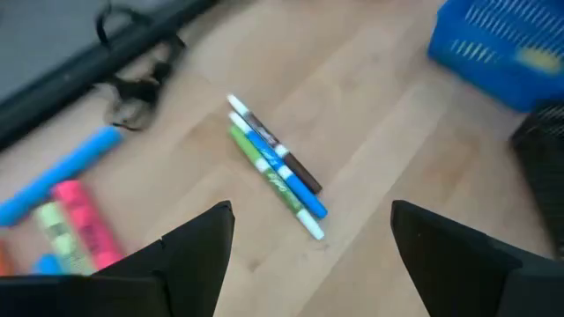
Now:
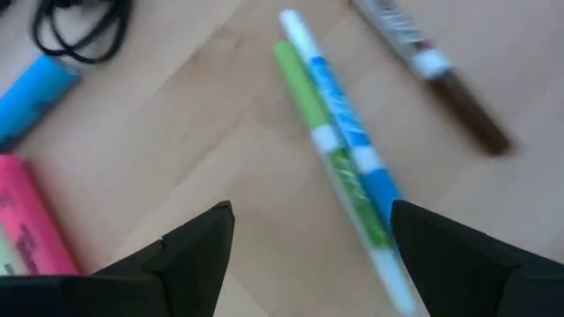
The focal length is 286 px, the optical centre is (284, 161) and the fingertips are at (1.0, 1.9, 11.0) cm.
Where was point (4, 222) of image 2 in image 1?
[74, 217]
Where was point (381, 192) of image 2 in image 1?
[294, 185]
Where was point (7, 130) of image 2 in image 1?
[79, 166]
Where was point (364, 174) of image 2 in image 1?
[284, 179]
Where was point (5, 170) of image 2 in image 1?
[74, 189]
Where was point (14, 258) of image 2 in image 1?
[79, 238]
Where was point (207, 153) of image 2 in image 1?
[201, 178]
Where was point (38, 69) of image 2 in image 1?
[104, 132]
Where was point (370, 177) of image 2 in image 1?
[287, 180]
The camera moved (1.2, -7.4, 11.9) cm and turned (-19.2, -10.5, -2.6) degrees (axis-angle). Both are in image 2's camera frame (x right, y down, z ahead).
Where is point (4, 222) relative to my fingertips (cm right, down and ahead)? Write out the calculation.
Match in image 1: (74, 217)
Lens distortion: small
With the camera's turn undone = (74, 217) rotated by (19.2, 10.5, 2.6) degrees = (146, 112)
Disparity in x = 146 - 4 = 142 px
Pixels from centre = 146 - 284 = -138 px
Depth = (focal length · move right - pixels from centre · move ahead) / disparity = (286 · 1.2 - (-138) · 11.9) / 142 = (343.2 - (-1642.2)) / 142 = 1985.4 / 142 = 14.0 cm
Right of the camera = (x - centre x) · depth / focal length = (4 - 284) · 14.0 / 286 = -13.7 cm
Down from the camera = (y - centre y) · depth / focal length = (222 - 161) · 14.0 / 286 = 3.0 cm
From the fingertips = (right, down, depth) - fingertips = (-13.7, 3.0, 14.0) - (1.0, 1.9, 11.0) = (-14.7, 1.1, 3.0) cm
Would closing now pinch that exact spot? no
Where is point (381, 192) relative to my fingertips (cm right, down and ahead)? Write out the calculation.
Match in image 1: (294, 185)
Lens distortion: small
With the camera's turn undone = (294, 185) rotated by (19.2, 10.5, 2.6) degrees = (350, 88)
Disparity in y = 88 - 192 = -104 px
Pixels from centre = 88 - 161 = -73 px
Depth = (focal length · move down - pixels from centre · move ahead) / disparity = (286 · (-7.4) - (-73) · 11.9) / (-104) = (-2116.4 - (-868.7)) / (-104) = -1247.7 / (-104) = 12.0 cm
Right of the camera = (x - centre x) · depth / focal length = (381 - 284) · 12.0 / 286 = 4.1 cm
Down from the camera = (y - centre y) · depth / focal length = (192 - 161) · 12.0 / 286 = 1.3 cm
From the fingertips = (right, down, depth) - fingertips = (4.1, 1.3, 12.0) - (1.0, 1.9, 11.0) = (3.1, -0.6, 1.0) cm
Would closing now pinch that exact spot? maybe
